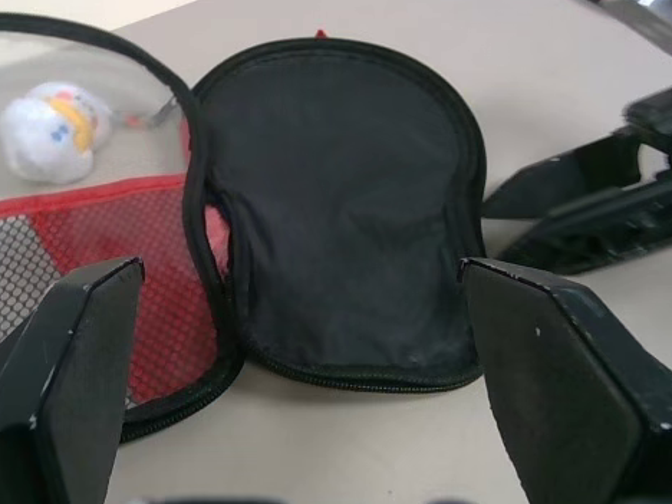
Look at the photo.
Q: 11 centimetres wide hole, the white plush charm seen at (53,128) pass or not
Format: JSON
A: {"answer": true}
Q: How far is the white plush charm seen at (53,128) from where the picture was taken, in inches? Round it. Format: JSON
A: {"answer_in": 12}
